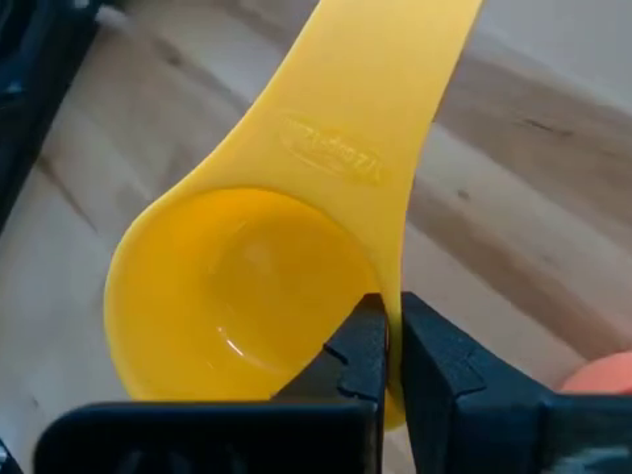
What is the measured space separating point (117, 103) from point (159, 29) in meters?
0.054

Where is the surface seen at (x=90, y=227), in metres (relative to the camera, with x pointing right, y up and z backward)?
(-0.150, 0.006, -0.297)

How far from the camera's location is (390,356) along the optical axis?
8.8 cm

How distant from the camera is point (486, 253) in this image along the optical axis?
0.596 ft

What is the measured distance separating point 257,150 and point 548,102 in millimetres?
139

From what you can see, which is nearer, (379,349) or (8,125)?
(379,349)

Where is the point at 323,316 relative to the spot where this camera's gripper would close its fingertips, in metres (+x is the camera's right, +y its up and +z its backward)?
(-0.017, -0.004, -0.017)

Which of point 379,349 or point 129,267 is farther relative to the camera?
point 129,267

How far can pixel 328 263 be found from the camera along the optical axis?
12.2 cm

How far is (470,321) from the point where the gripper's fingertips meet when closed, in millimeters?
93

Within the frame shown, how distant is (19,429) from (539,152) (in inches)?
15.44

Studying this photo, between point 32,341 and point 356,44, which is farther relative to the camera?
point 32,341

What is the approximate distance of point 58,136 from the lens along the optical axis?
1.023 ft

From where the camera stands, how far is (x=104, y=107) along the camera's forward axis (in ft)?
0.954

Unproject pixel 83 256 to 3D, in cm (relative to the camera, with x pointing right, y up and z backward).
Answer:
(-15.5, -1.3, -29.9)

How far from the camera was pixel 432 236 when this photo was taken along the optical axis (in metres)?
0.192

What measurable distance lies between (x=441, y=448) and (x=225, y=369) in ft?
0.252

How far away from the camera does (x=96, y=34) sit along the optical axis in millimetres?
294

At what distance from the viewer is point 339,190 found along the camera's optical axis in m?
0.092

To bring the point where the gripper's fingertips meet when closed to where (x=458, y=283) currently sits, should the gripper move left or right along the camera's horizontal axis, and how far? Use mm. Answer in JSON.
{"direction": "right", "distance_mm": 45}

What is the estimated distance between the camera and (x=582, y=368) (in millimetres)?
164

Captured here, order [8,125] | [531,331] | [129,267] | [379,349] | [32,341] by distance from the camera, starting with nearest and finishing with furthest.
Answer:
[379,349] < [129,267] < [531,331] < [8,125] < [32,341]

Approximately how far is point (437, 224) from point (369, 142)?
0.364 ft

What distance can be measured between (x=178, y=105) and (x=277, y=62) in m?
0.070

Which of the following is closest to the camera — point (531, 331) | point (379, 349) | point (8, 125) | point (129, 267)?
point (379, 349)

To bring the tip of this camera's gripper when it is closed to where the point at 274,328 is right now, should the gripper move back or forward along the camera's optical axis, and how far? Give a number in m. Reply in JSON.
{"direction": "forward", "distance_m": 0.021}

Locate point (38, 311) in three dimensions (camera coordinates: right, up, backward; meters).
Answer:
(-0.197, -0.053, -0.320)
